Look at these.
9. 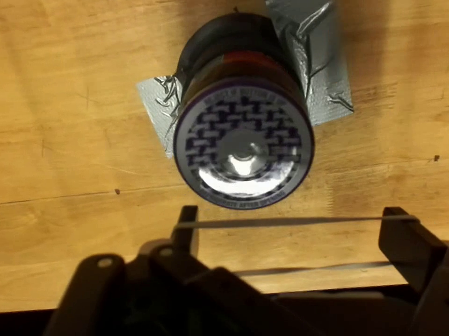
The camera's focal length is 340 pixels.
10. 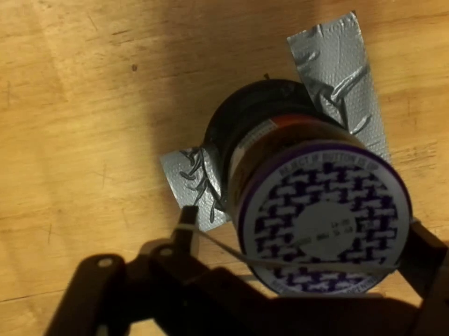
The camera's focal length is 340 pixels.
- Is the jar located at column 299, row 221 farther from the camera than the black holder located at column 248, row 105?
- No.
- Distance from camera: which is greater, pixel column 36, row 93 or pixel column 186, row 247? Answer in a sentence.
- Between pixel column 36, row 93 and pixel column 186, row 247, the one lying at greater depth is pixel column 36, row 93.
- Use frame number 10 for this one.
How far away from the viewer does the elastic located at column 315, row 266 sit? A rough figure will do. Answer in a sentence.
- The picture puts the elastic located at column 315, row 266 at a depth of 14 cm.
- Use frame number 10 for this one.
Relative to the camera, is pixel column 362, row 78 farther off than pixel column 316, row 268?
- Yes.
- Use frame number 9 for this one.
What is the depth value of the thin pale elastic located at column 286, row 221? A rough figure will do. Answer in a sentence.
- The range from the camera to the thin pale elastic located at column 286, row 221 is 34 cm.
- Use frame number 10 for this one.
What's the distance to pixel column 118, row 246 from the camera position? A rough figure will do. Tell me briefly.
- The depth of pixel column 118, row 246 is 28 cm.
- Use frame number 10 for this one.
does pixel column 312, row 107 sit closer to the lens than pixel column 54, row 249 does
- Yes.
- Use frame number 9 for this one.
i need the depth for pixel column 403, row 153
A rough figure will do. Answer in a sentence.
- From the lens, pixel column 403, row 153 is about 30 cm away.
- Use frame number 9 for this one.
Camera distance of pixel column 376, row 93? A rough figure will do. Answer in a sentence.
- In camera coordinates, pixel column 376, row 93 has a depth of 28 cm.
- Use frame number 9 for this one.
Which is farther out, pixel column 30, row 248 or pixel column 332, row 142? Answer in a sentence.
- When pixel column 30, row 248 and pixel column 332, row 142 are compared by camera distance, the farther is pixel column 30, row 248.
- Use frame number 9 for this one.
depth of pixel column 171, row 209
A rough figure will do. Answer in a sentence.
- The z-distance from the camera to pixel column 171, row 209 is 34 cm.
